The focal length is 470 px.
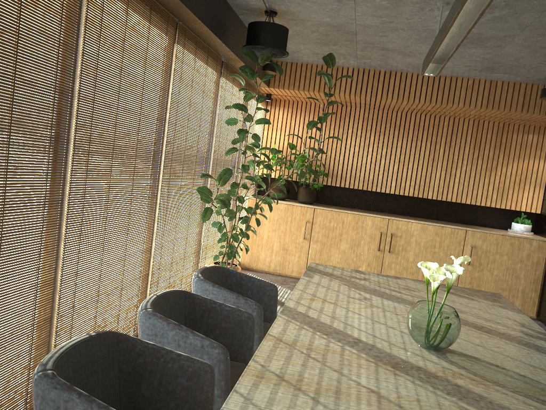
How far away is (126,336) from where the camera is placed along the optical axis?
7.70 feet

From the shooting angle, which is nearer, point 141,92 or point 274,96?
point 141,92

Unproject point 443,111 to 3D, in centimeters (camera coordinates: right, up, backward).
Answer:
(272, 149, -755)

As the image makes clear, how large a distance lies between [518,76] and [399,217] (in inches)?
108

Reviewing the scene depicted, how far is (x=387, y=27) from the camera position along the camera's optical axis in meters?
5.15

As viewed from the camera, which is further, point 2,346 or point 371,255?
point 371,255

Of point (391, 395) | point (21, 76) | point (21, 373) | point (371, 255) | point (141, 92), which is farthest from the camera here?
point (371, 255)

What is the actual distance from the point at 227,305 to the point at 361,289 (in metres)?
1.25

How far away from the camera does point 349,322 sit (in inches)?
117

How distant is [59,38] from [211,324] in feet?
6.69

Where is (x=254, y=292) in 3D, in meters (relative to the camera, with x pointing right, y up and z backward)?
(-0.16, -0.76, -4.09)

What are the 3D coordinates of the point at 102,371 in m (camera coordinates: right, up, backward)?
(-0.82, -0.80, -2.26)

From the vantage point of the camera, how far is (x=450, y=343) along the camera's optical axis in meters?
2.60

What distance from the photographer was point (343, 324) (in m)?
2.91

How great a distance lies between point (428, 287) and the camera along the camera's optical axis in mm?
4318

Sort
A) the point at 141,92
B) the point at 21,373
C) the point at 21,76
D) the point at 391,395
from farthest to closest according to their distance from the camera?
the point at 141,92, the point at 21,373, the point at 21,76, the point at 391,395

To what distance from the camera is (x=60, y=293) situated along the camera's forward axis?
321 centimetres

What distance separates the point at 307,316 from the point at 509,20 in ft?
11.5

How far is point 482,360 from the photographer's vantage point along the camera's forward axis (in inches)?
102

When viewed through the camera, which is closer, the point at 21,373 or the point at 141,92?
the point at 21,373

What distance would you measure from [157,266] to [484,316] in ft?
9.92

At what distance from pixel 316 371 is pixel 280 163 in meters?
6.45

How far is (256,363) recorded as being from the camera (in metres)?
2.18
